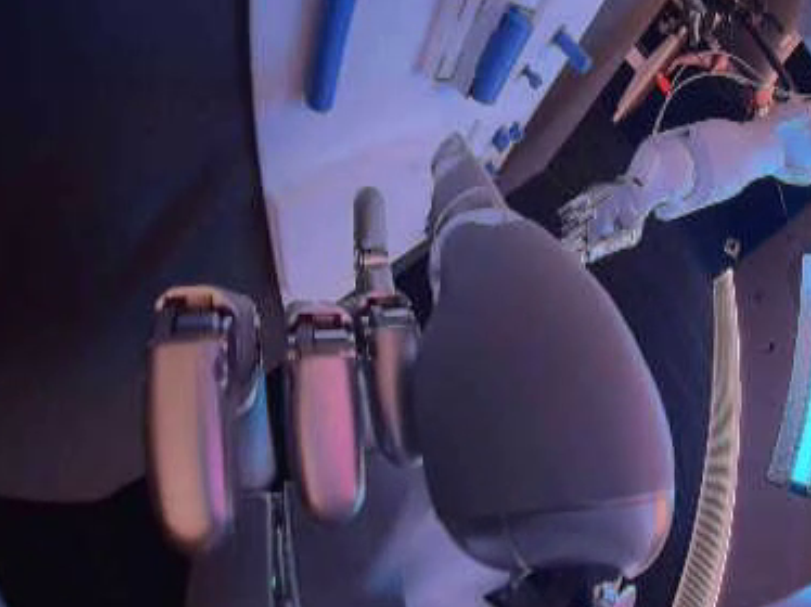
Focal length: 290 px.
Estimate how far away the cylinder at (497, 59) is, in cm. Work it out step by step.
Actual size: about 6.5 cm
Edge pixels: (476, 101), (523, 10)
Size in pixels = sqrt((523 - 476)^2 + (101 - 10)^2) = 102 px
Depth = focal length * actual size / size in pixels = 290 * 6.5 / 102 = 18.5 cm
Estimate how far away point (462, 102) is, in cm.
24.8
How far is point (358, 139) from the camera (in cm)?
18.9
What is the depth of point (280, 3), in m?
0.090
